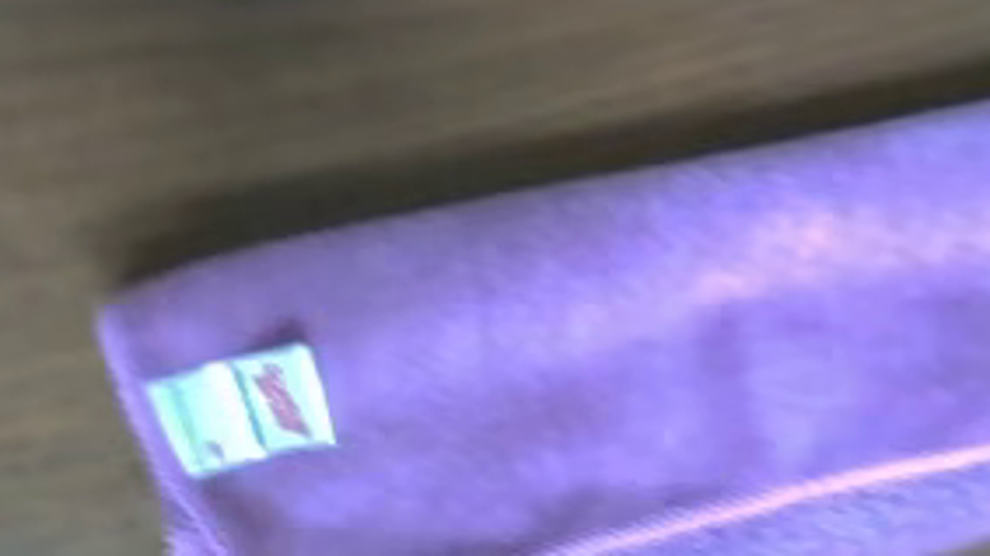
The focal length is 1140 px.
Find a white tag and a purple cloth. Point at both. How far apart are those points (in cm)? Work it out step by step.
White tag: at (239, 414), depth: about 23.2 cm
Purple cloth: at (722, 379), depth: about 25.5 cm
Offset across the image: about 10.5 cm
Depth offset = 25.5 - 23.2 = 2.3 cm
Distance = sqrt(offset across the image^2 + depth offset^2) = sqrt(10.5^2 + 2.3^2) = 10.7 cm
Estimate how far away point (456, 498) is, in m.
0.24
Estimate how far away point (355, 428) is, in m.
0.24
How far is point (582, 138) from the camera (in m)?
0.28
